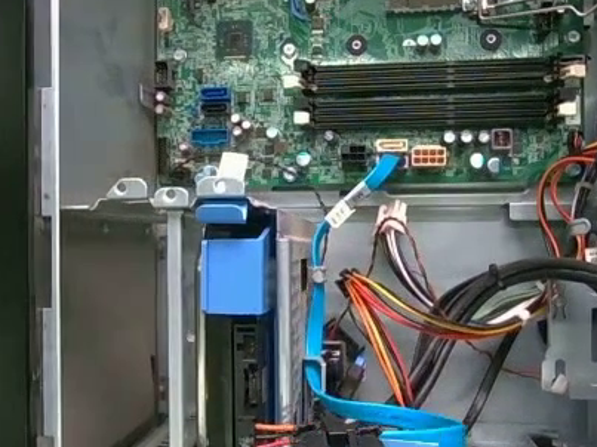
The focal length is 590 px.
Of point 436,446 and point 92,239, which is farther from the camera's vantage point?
point 92,239

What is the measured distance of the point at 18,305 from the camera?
19.5 centimetres

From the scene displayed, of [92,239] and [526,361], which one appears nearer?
[92,239]

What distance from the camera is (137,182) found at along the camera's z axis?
208 mm

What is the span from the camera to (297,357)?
0.754ft

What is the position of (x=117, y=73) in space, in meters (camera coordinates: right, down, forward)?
(-0.094, -0.078, 0.308)

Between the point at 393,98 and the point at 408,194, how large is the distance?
0.055 meters

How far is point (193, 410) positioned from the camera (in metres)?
0.212

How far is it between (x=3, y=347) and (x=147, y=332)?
151 millimetres

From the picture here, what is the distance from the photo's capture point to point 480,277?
291 millimetres

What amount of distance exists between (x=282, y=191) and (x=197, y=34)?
0.107 meters

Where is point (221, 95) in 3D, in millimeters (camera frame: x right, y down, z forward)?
(-45, -75, 344)

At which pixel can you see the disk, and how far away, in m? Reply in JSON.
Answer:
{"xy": [234, 376], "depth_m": 0.205}

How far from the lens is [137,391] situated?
0.319 metres

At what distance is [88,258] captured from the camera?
27.1cm

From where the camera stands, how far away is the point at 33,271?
0.199 metres

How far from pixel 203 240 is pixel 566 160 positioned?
0.645 ft

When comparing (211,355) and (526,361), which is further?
(526,361)

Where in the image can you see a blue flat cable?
[319, 324]
